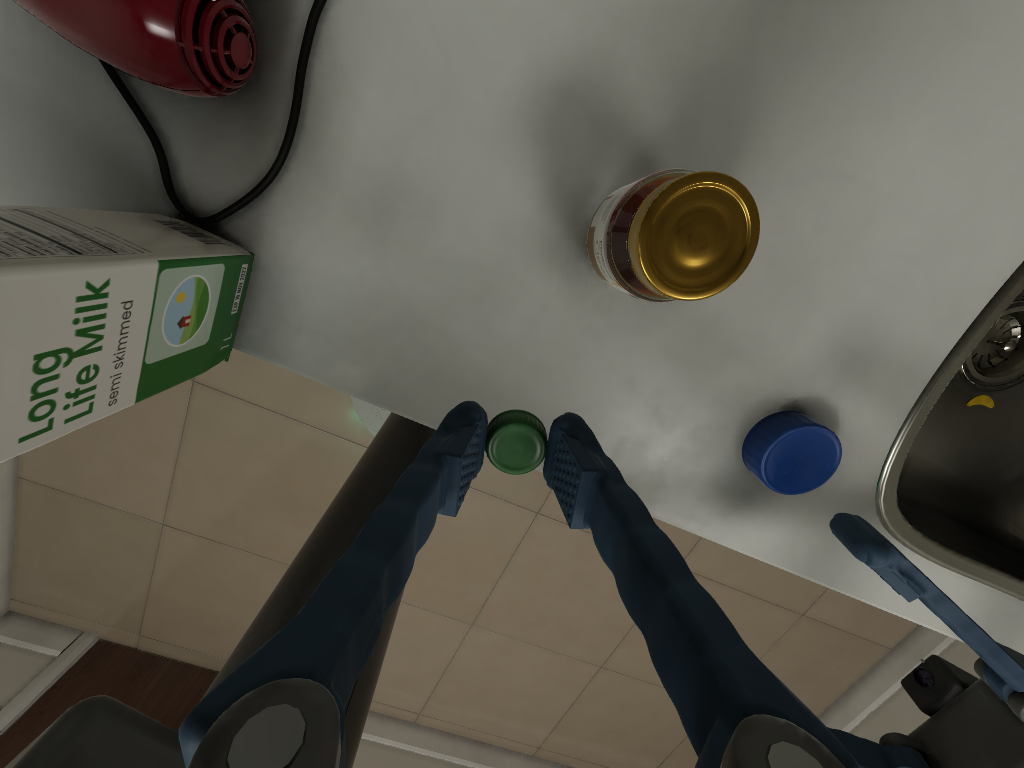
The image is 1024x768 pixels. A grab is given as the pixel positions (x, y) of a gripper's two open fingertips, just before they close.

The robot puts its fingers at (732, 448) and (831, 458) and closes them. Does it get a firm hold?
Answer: Yes

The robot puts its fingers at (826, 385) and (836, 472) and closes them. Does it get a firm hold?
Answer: No

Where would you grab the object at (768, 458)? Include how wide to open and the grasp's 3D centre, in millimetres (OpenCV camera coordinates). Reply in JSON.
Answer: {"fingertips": [[745, 483], [824, 409]], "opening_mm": 85, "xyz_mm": [225, 53, 333]}

